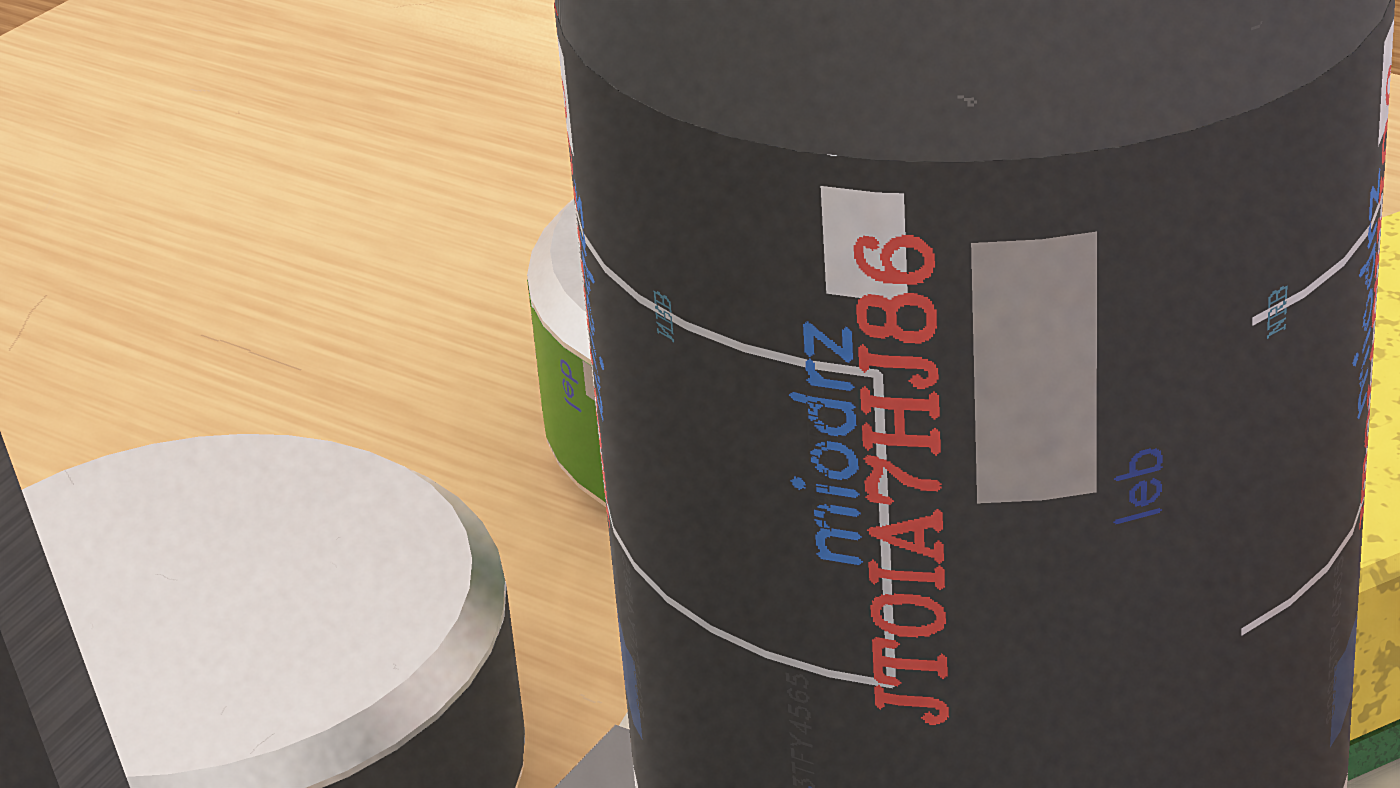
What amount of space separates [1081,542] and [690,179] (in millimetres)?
47

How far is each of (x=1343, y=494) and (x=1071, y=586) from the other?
0.109 feet

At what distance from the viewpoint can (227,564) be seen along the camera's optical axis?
40.0 centimetres

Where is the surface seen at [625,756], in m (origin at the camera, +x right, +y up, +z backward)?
(-0.010, -0.047, -0.387)

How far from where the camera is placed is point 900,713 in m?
0.27

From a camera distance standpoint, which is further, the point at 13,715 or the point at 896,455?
the point at 13,715

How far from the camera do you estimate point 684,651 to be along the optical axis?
0.28 m

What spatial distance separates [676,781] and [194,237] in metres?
0.28

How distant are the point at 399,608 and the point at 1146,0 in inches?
7.20

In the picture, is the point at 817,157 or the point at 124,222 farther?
the point at 124,222

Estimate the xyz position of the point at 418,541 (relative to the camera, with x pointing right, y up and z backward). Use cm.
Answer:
(-3.8, -2.0, -40.2)

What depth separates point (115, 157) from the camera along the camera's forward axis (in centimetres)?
58.3

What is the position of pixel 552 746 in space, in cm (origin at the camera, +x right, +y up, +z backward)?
(-2.1, -5.0, -41.8)

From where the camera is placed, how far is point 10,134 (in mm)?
595

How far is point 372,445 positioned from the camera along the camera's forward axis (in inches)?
19.20

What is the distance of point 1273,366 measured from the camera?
0.26m

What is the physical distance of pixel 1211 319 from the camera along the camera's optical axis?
0.824ft

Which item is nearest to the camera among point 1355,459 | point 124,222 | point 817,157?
point 817,157

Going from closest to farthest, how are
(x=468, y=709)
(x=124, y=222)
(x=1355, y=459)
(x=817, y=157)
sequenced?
(x=817, y=157) → (x=1355, y=459) → (x=468, y=709) → (x=124, y=222)

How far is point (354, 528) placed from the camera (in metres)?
0.41

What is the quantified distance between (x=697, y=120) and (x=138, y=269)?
31.4cm

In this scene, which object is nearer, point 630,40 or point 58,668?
point 630,40
